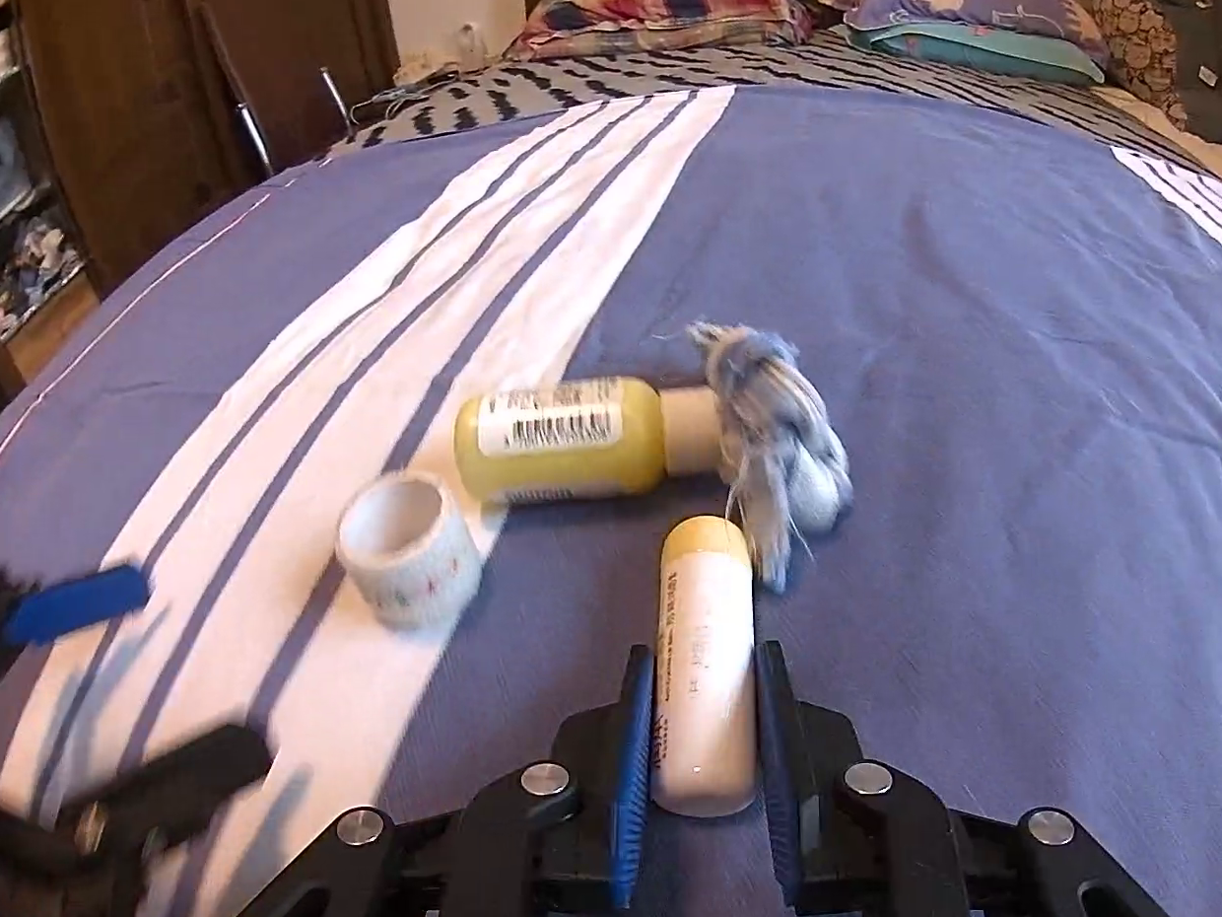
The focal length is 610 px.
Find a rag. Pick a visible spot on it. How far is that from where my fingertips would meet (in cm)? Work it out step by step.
Where the fingertips would meet: at (702, 687), depth ≈ 12.9 cm
Rag: at (780, 443), depth ≈ 13.4 cm
Forward = object depth - fingertip depth = 13.4 - 12.9 = 0.5 cm
Right of the fingertips ≈ 1.7 cm
Down from the fingertips ≈ -5.4 cm
Distance = sqrt(forward^2 + right^2 + down^2) = sqrt(0.5^2 + 1.7^2 + (-5.4)^2) = 5.7 cm
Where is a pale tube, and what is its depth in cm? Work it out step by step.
Position in the image: (706, 660)
Opposite edges: (655, 665), (753, 668)
Span in pixels = sqrt((753 - 655)^2 + (668 - 665)^2) = 98 px
True span ≈ 1.9 cm
Depth = focal length * true span / span in pixels = 610 * 1.9 / 98 = 11.8 cm
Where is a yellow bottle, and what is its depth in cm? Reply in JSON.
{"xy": [558, 438], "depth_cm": 15.0}
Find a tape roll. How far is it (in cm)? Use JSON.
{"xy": [410, 551], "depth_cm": 12.3}
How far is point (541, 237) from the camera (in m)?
0.29
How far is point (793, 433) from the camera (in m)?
0.14
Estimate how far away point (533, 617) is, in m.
0.14
